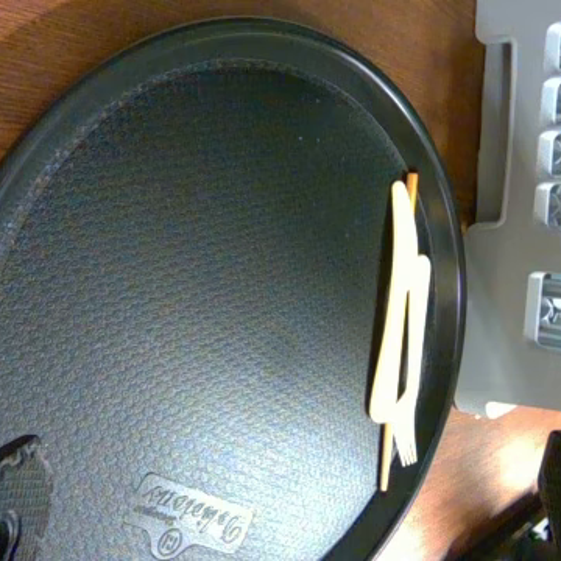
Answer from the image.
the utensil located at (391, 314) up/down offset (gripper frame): 11 centimetres down
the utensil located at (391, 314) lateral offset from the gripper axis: 7 centimetres right
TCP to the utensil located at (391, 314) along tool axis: 25 centimetres
